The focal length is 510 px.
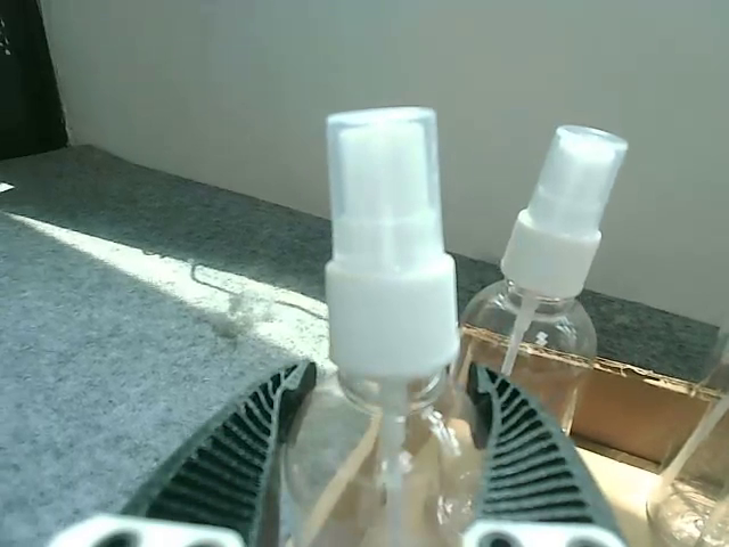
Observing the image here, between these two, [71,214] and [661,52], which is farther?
[71,214]

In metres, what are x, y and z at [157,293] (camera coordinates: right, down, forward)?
(-0.139, 0.012, 0.325)

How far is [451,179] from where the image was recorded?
1.242ft

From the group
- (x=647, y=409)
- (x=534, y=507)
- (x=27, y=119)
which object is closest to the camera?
(x=534, y=507)

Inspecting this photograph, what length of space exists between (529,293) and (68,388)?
22.1cm

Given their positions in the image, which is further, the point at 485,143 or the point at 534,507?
the point at 485,143

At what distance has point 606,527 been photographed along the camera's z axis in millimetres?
75

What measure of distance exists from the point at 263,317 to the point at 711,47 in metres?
0.288

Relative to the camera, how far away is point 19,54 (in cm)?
54.2

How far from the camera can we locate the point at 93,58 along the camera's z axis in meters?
0.532

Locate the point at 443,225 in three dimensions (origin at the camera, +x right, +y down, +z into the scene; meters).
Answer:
(0.051, -0.038, 0.396)

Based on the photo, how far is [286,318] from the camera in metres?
0.307

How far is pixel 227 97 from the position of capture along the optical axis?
0.460 m

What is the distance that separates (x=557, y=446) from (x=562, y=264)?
0.179ft

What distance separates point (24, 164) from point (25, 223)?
0.566ft

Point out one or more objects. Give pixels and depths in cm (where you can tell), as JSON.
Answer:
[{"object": "box wall", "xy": [621, 398], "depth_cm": 21.6}, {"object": "held bottle", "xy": [385, 286]}]

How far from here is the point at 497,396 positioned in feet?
0.350

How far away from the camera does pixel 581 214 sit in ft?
0.416
